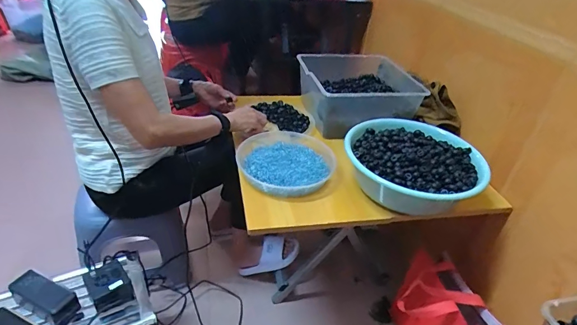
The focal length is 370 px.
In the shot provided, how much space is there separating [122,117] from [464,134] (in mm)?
746

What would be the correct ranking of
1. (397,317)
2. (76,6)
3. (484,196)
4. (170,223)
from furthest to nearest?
(397,317) → (170,223) → (484,196) → (76,6)

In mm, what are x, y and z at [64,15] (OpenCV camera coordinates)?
(-324, -211, 530)

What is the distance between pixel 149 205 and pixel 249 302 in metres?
0.426

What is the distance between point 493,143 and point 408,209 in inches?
10.37

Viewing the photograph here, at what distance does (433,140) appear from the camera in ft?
2.609

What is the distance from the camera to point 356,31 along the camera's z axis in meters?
1.354

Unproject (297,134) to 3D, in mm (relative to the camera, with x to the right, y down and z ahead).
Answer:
(23, -68, 894)

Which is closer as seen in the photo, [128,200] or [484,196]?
[484,196]

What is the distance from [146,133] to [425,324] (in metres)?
0.865

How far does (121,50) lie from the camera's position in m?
0.585

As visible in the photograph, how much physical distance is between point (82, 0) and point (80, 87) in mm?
179

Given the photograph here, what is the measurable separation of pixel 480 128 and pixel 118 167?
2.609 ft

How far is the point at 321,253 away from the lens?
0.978 metres

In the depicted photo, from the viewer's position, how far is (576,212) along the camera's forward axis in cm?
65.3

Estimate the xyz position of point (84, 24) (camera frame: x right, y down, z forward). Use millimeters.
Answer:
(-291, -197, 523)

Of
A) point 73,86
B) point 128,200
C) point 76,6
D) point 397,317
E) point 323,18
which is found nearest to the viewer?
point 76,6

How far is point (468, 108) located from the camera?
2.845 feet

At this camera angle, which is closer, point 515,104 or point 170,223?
point 515,104

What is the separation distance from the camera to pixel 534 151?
70.9 cm

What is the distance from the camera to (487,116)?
31.94 inches

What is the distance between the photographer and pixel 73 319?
26.54 inches

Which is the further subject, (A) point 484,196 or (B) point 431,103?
(B) point 431,103
